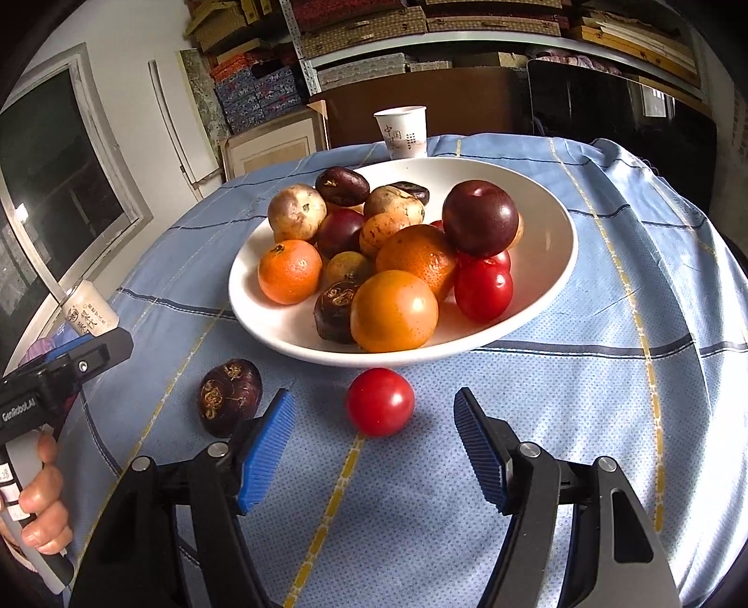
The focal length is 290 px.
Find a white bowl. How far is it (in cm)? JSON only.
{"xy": [552, 281], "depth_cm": 12.3}
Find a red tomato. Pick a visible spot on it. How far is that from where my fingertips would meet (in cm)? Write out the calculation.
Where the fingertips would meet: at (378, 398), depth: about 12.9 cm
Red tomato: at (379, 401), depth: about 11.5 cm
Forward = object depth - fingertip depth = 11.5 - 12.9 = -1.4 cm
Right of the fingertips: about 0.1 cm
Down from the fingertips: about -0.3 cm
Distance = sqrt(forward^2 + right^2 + down^2) = sqrt((-1.4)^2 + 0.1^2 + (-0.3)^2) = 1.4 cm
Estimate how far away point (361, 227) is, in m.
0.190
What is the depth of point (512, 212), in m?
0.117
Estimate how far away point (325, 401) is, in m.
0.148
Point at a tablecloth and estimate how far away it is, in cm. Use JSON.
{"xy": [607, 374], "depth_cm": 11.6}
